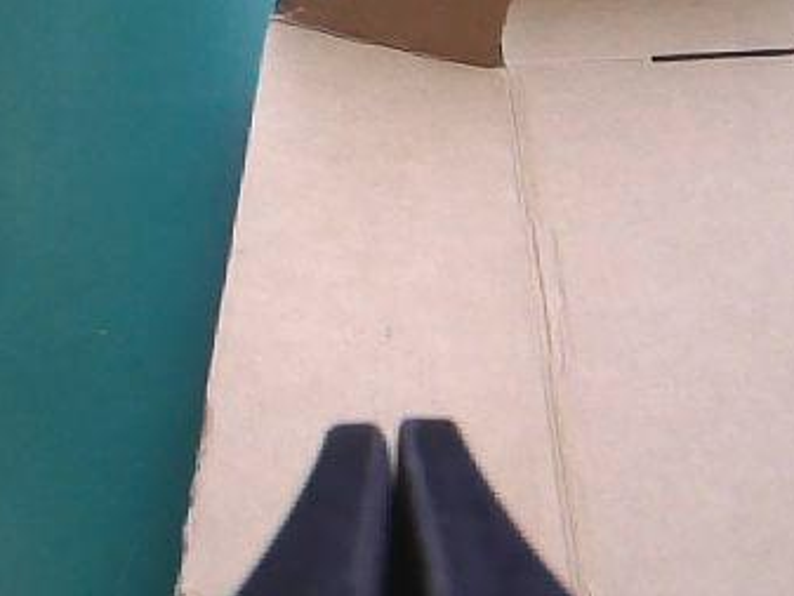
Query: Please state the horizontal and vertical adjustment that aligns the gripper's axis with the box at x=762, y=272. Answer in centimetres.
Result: right 12.3, down 8.4
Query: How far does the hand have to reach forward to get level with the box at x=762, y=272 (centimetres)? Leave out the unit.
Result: 24.4
